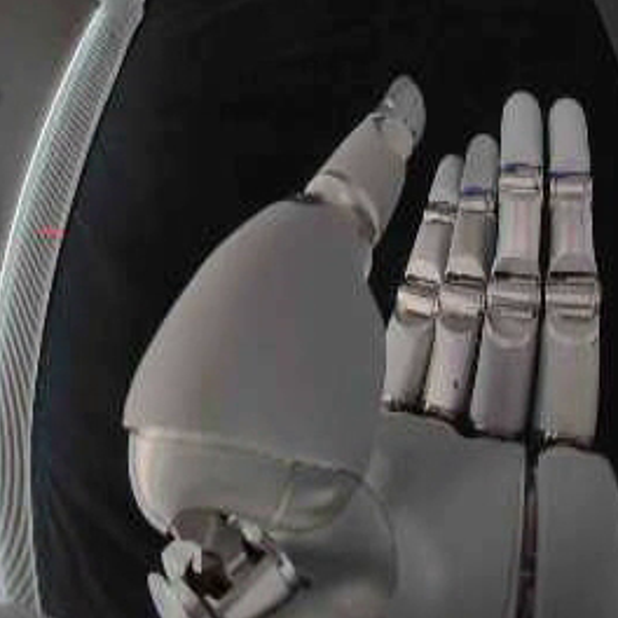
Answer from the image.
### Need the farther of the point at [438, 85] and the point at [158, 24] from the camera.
the point at [158, 24]

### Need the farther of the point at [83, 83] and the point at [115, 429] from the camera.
the point at [83, 83]

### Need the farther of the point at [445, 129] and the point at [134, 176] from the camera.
the point at [134, 176]

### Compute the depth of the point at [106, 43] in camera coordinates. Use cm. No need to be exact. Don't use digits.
one hundred twenty-six centimetres

